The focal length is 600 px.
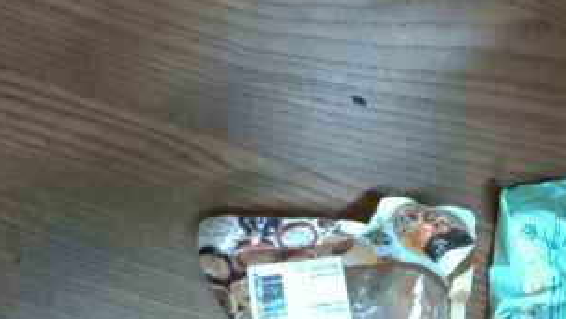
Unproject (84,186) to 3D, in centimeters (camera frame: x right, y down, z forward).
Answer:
(-10.7, 1.4, 32.8)

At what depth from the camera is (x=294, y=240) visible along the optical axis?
0.31 meters

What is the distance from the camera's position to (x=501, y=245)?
0.34 meters

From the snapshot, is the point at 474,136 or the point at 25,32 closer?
the point at 25,32

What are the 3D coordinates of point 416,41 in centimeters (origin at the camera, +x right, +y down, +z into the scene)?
(7.4, -6.5, 33.1)

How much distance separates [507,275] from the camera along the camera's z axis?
340 millimetres

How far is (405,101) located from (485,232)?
0.09 metres

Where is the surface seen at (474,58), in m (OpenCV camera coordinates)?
(0.108, -0.057, 0.335)

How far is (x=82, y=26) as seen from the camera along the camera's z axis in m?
0.32

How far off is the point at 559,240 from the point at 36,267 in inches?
11.30

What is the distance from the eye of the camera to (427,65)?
0.33 metres

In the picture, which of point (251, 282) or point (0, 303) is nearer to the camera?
point (251, 282)

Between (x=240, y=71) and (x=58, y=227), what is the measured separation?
0.13 m

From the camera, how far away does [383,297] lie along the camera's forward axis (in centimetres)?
31.5

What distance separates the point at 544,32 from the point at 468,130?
7.0 cm

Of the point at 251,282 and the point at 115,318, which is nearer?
the point at 251,282

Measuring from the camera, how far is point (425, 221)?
1.057ft

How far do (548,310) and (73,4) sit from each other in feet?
1.01

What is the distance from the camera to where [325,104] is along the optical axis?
0.33m

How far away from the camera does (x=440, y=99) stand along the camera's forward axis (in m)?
0.34
